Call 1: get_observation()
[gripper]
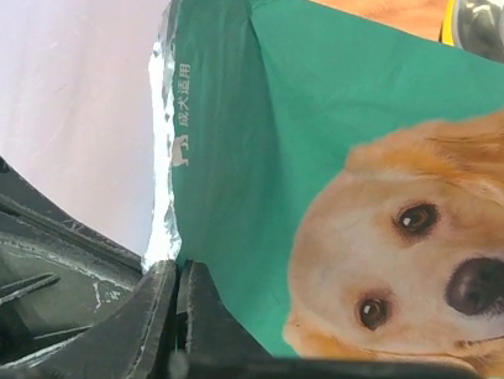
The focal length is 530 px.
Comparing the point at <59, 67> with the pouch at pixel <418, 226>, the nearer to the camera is the pouch at pixel <418, 226>.
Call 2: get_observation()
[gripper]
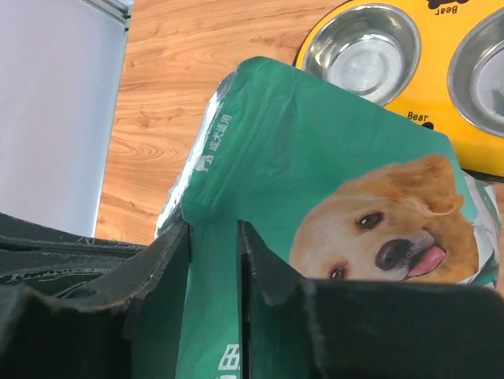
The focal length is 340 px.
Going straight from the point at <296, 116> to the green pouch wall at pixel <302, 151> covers 16 millimetres.
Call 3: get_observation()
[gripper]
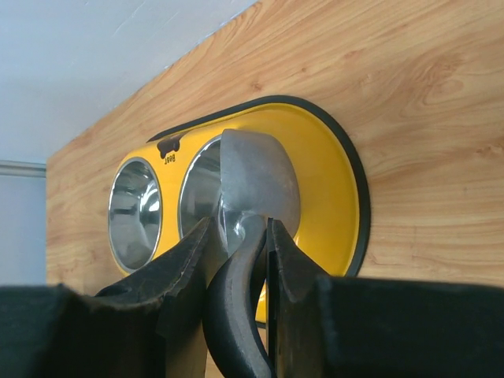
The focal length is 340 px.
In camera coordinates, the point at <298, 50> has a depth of 302 millimetres.
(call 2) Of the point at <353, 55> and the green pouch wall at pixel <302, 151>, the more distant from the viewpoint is the point at <353, 55>.
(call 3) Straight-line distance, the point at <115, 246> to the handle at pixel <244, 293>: 385 millimetres.
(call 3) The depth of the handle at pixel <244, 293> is 97 millimetres.
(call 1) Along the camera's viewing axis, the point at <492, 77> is 169 millimetres out.
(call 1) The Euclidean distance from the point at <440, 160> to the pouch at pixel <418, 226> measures 23 millimetres.
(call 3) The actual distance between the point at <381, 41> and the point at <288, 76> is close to 87 millimetres.
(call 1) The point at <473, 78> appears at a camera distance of 168 millimetres.
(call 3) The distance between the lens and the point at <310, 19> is 293 millimetres.
